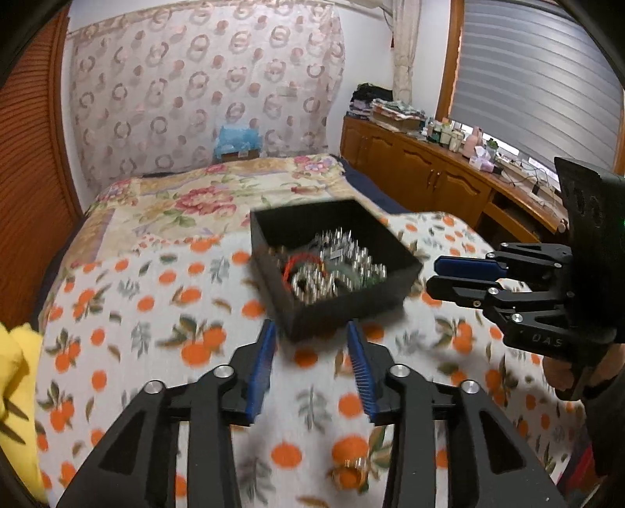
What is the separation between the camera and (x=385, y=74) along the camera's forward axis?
1.688 metres

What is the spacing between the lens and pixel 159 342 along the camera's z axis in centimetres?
17.4

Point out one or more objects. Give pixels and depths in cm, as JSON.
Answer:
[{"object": "quilt", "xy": [156, 312], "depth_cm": 19.5}]

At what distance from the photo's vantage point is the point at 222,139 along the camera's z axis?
5.416 feet

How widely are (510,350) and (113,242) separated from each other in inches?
40.93

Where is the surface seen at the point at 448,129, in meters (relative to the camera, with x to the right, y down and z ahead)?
(1.009, -1.018, 1.364)

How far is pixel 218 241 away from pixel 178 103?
1.812 metres

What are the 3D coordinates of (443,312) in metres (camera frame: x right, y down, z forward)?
(0.146, 0.052, 0.236)

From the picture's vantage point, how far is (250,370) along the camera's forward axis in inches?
3.19

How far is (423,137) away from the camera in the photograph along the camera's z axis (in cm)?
141.9

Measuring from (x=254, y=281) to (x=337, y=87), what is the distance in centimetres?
217.3

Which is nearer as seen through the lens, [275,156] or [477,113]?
[477,113]

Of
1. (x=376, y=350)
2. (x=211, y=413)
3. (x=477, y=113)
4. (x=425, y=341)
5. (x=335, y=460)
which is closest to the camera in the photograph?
(x=211, y=413)

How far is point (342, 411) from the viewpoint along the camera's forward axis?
0.156 metres

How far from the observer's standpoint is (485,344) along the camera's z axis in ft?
0.677

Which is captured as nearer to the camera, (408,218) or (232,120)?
(408,218)

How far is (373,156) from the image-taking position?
5.802ft

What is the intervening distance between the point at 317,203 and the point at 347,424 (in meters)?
0.220
